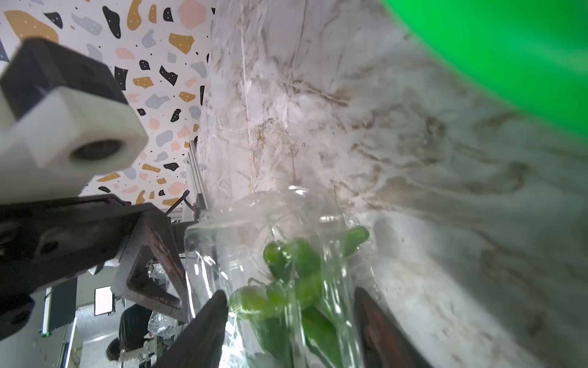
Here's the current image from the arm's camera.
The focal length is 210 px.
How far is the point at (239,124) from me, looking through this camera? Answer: 31.0 cm
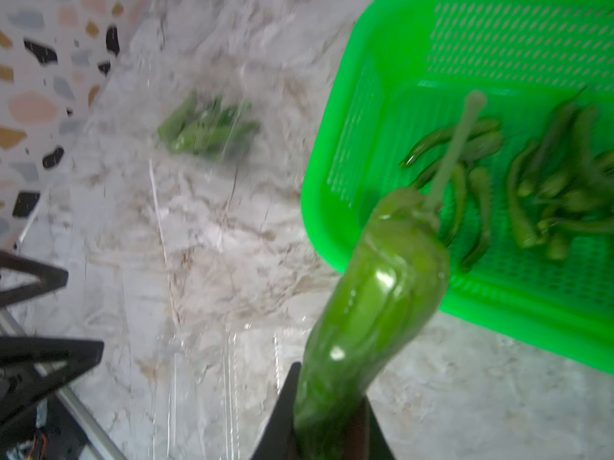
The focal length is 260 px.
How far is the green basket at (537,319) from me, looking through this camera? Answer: 16.6 cm
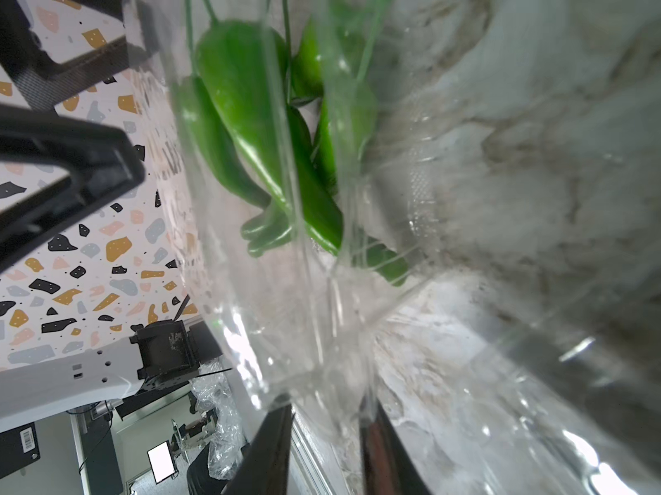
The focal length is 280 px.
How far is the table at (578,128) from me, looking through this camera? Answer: 6.3 cm
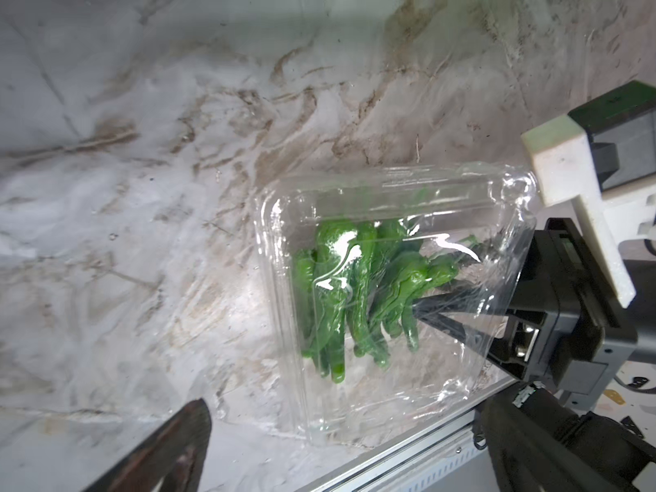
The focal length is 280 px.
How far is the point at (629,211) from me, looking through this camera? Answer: 11.4 cm
